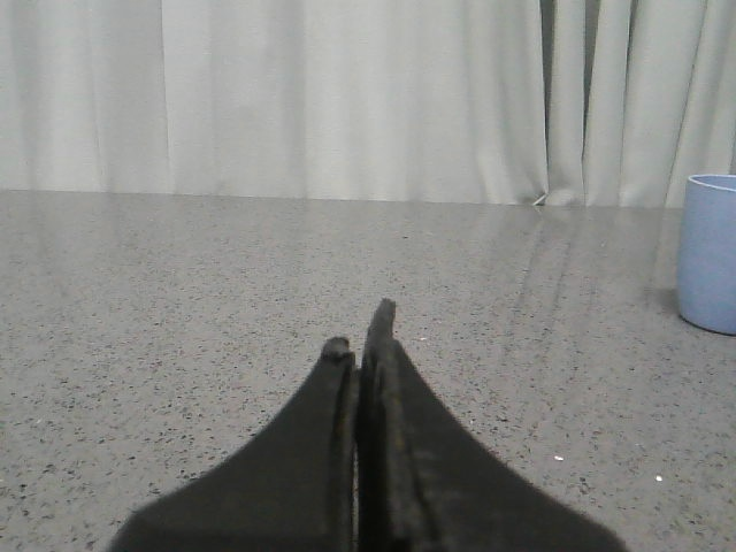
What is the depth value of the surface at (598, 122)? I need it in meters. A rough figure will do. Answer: approx. 0.78 m
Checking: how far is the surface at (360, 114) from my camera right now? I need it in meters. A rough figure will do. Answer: approx. 0.76 m
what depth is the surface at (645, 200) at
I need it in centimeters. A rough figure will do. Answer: approx. 82 cm
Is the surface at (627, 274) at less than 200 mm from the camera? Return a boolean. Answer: false
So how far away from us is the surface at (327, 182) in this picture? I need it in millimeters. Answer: approx. 788 mm
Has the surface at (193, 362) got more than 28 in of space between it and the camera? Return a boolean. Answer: false
